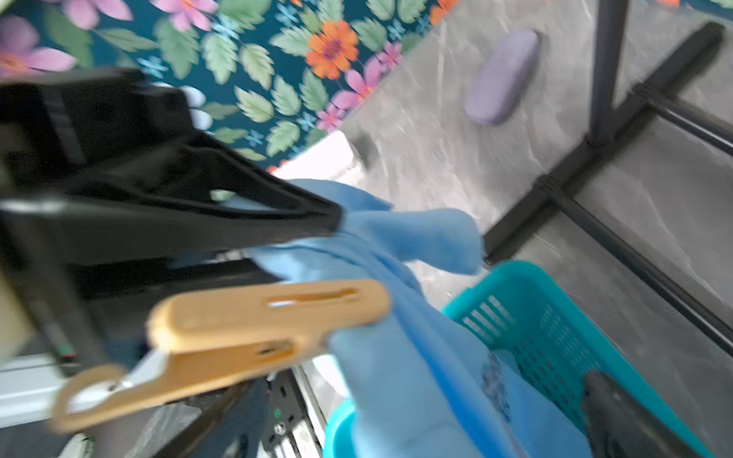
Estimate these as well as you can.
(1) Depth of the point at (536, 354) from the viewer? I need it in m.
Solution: 0.331 m
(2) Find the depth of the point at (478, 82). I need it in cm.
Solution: 46.0 cm
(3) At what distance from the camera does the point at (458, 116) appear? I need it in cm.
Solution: 49.6 cm
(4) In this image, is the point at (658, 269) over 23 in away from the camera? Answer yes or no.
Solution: no
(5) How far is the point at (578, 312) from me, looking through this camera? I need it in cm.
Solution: 24.7 cm
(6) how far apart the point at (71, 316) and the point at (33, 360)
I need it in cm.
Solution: 2.6 cm
